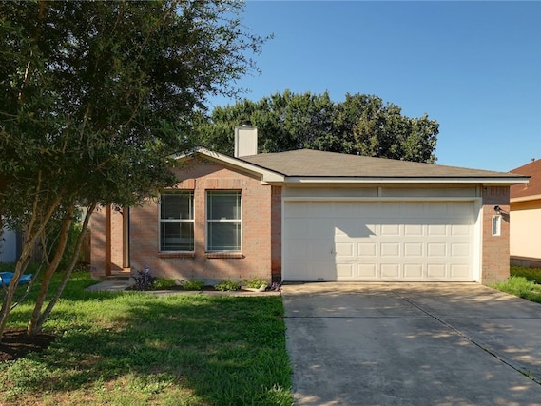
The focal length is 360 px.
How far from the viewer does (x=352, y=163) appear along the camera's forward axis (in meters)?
11.3

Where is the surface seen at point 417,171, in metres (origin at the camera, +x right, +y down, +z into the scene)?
(4.19, -0.89, 10.13)

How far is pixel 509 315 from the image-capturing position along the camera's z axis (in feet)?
22.0

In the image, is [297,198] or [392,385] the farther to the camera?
[297,198]

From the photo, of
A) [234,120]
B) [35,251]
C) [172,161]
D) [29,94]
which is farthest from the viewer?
[234,120]

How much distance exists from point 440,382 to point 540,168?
1617cm

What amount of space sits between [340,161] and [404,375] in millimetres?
8182

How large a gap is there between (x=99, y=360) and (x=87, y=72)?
346 cm

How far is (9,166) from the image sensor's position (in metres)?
3.54

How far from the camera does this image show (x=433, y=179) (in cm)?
967

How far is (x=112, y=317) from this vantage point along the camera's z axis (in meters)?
6.34

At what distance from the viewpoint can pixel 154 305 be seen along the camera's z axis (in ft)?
23.8

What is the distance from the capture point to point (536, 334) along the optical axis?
5611 millimetres

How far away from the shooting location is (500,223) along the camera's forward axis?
31.9 feet

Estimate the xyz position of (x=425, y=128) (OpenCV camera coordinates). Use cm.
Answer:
(1105, -528, 2536)

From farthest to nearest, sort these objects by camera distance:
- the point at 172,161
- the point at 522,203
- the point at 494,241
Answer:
the point at 522,203, the point at 494,241, the point at 172,161

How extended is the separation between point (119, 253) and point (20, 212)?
619 centimetres

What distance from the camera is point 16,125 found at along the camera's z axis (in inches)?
132

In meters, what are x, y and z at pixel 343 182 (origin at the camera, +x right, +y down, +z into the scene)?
(2.00, -0.57, 9.78)

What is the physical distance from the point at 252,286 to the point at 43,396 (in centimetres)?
595

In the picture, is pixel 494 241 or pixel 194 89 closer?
pixel 194 89

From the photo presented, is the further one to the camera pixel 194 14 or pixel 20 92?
pixel 194 14

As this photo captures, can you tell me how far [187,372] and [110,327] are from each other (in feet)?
7.60
